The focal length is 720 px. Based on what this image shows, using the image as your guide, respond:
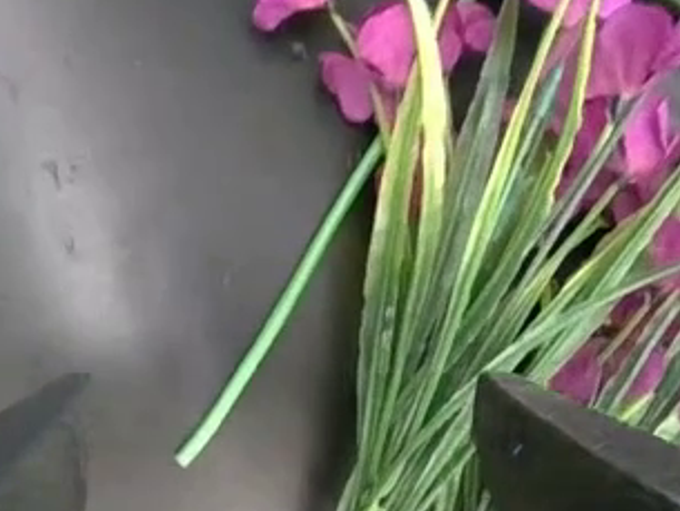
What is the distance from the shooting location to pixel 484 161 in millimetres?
191

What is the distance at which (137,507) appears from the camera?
194 millimetres

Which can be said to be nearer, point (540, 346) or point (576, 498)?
point (576, 498)

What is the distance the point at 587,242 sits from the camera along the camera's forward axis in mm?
200

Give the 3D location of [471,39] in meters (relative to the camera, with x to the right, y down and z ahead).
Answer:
(0.035, -0.058, 0.205)

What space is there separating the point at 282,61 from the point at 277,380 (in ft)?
0.300

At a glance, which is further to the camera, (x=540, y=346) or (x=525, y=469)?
(x=540, y=346)

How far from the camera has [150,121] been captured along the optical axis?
204 mm

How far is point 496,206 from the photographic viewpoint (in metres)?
0.185

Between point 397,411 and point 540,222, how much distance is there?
2.30 inches

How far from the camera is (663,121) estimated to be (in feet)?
0.633

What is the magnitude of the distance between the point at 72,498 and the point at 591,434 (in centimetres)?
6.3

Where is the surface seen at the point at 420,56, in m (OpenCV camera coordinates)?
(0.019, -0.050, 0.188)

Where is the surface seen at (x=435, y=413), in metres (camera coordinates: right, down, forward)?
(0.023, 0.039, 0.183)

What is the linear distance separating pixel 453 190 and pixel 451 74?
39 mm

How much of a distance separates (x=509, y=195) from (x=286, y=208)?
0.060 meters

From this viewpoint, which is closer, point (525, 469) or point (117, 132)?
point (525, 469)

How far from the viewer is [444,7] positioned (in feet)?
0.660

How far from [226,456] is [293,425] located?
0.021 m

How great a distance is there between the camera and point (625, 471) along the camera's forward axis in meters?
0.077

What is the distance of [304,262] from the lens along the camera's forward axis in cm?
20.6
